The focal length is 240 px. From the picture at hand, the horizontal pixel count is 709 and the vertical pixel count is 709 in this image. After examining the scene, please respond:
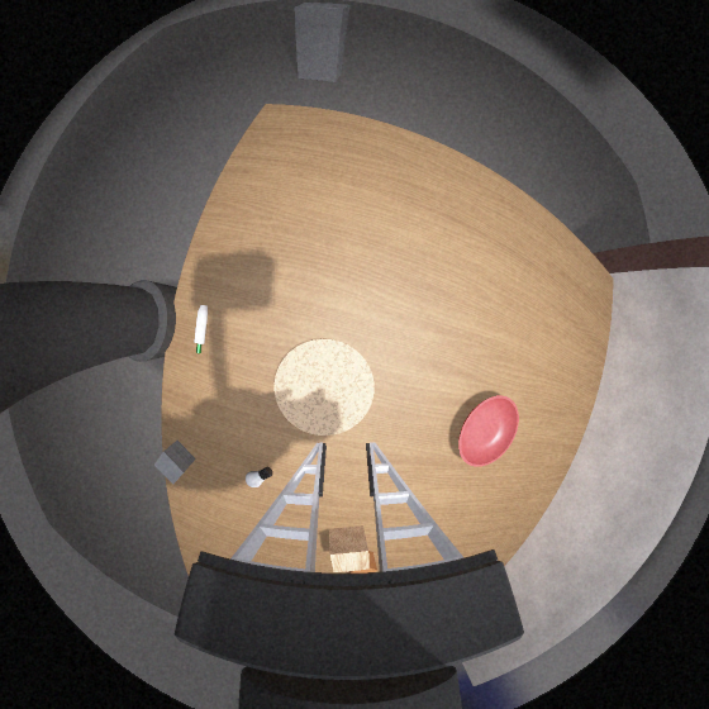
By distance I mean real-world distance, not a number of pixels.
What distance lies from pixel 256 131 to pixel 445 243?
27.1 cm

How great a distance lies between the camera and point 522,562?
303 millimetres

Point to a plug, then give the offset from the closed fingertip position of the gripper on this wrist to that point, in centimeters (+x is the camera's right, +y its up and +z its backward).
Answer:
[200, 327], offset (-14.7, 8.0, -6.8)

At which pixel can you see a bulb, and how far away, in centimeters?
[257,476], 22.4 centimeters

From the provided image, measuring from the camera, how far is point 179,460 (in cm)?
20.4

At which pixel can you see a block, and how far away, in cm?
[175, 461], 19.8 cm

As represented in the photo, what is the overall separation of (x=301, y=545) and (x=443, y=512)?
20.6cm

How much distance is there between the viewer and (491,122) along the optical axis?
3.275 feet

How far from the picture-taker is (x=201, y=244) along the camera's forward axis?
0.666 ft

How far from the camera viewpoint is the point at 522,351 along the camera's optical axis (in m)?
0.261

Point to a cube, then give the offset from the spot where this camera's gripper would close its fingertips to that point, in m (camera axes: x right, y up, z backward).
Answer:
[348, 548], offset (-0.002, -0.179, -0.088)

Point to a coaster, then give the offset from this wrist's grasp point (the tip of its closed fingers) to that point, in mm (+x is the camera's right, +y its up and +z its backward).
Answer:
(324, 386), offset (-24, 22, -96)

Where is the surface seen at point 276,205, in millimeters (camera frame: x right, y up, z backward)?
(-80, 153, -208)

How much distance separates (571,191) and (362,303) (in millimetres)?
2497

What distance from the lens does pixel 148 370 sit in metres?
0.975

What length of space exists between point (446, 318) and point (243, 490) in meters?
0.309

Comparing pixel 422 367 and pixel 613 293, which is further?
pixel 613 293

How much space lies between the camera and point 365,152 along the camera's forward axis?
0.209 m

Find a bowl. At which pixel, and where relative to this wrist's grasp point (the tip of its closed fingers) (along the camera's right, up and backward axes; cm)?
(489, 431), offset (17.6, -4.4, -12.7)

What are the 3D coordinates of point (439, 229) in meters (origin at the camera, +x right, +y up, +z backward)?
(0.094, 0.137, -0.230)

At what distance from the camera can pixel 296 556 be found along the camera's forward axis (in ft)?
0.862

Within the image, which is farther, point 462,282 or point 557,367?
point 557,367

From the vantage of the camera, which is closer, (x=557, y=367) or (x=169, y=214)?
(x=557, y=367)
